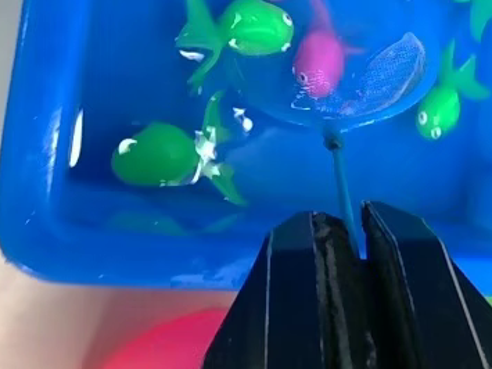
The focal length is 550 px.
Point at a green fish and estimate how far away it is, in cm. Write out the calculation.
Pixel: (255, 27)
Endpoints: (179, 34), (290, 45)
Size in pixels = √((290 - 179)² + (45 - 34)²) = 112 px
Physical size ≈ 3.6 cm
Depth = focal length · physical size / size in pixels = 550 · 3.6 / 112 = 17.7 cm
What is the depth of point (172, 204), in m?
0.162
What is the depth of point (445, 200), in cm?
23.3
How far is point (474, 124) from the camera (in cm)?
23.4
